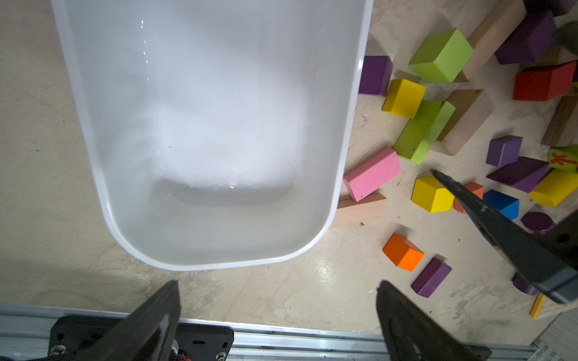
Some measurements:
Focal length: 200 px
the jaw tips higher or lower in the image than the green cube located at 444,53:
Lower
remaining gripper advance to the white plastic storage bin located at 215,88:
12 centimeters
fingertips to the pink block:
17 centimeters
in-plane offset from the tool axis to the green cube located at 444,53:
Right: 14 centimeters, up: 10 centimeters
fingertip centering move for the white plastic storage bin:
Left: 5 centimeters, up: 7 centimeters
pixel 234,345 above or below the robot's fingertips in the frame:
Below
